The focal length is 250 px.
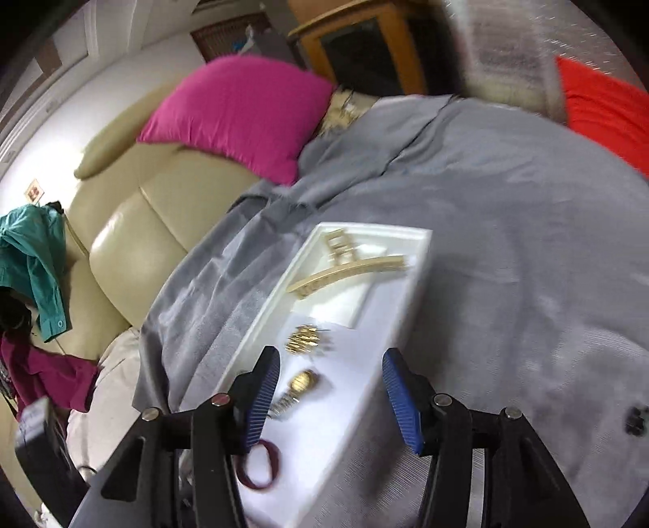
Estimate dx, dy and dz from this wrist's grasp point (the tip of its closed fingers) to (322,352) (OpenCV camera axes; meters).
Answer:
(-0.007, 0.027, 0.106)

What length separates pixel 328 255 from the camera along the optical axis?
0.992 feet

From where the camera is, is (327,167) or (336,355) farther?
(327,167)

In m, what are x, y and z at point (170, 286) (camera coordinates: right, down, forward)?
(-0.306, 0.000, 0.413)

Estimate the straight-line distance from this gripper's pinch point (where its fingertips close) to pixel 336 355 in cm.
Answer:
10.3

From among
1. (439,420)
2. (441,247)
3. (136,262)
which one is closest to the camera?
(439,420)

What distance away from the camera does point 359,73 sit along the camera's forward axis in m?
0.63

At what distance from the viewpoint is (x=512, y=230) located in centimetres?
24.1

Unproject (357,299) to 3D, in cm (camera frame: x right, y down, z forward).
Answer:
(3.0, 1.4, 25.2)

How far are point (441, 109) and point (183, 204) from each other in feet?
1.88

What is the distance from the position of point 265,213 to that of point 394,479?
41.3cm

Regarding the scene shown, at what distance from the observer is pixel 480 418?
0.07 meters

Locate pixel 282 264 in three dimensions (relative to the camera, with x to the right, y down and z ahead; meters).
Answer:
(-0.067, -0.032, 0.361)

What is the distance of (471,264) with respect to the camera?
0.24 meters

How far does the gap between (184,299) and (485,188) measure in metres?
0.54

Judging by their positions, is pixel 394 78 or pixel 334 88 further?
pixel 394 78

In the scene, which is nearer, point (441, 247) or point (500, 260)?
point (500, 260)

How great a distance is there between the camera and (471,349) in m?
0.18

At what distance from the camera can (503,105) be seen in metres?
0.35

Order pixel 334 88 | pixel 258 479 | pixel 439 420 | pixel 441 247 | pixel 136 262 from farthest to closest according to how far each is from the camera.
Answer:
pixel 334 88 → pixel 136 262 → pixel 441 247 → pixel 258 479 → pixel 439 420

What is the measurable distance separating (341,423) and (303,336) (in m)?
0.10

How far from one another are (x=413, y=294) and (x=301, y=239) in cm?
22.8

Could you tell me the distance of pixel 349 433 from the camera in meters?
0.15

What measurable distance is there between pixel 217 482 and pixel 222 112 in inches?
20.73

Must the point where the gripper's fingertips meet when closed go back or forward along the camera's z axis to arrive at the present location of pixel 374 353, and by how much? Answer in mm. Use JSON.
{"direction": "forward", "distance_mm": 86}

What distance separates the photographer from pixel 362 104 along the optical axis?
21.10 inches

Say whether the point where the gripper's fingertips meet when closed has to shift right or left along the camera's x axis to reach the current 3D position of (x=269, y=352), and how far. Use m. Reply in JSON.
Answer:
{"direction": "left", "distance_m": 0.029}
